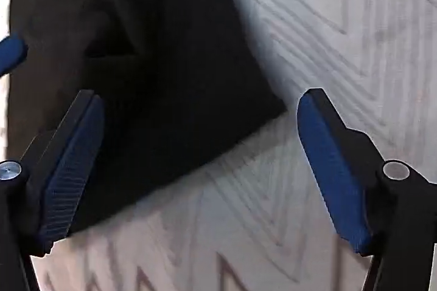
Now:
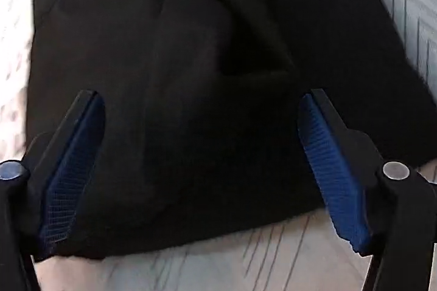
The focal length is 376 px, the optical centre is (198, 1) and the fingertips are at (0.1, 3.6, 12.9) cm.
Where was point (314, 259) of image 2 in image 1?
[211, 209]
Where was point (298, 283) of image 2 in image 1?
[203, 231]
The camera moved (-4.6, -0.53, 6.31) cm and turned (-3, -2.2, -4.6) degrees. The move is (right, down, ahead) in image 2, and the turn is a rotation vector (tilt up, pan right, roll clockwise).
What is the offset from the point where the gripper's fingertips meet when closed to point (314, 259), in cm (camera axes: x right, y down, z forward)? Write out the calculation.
Same point in image 1: (211, 209)
Lens distortion: too large to triangulate
Depth ≈ 13.1 cm
Right of the camera ≈ 5.1 cm
Down from the camera ≈ 11.4 cm
Offset = (right, down, depth) - fingertips = (5.1, 11.4, 13.1) - (0.1, 3.6, 12.9) = (5.0, 7.8, 0.2) cm
Would closing now pinch that exact spot? no
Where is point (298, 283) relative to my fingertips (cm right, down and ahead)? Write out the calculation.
Same point in image 1: (203, 231)
Lens distortion: too large to triangulate
Depth ≈ 13.0 cm
Right of the camera ≈ 4.5 cm
Down from the camera ≈ 12.8 cm
Offset = (right, down, depth) - fingertips = (4.5, 12.8, 13.0) - (0.1, 3.6, 12.9) = (4.4, 9.2, 0.1) cm
Would closing now pinch that exact spot? no
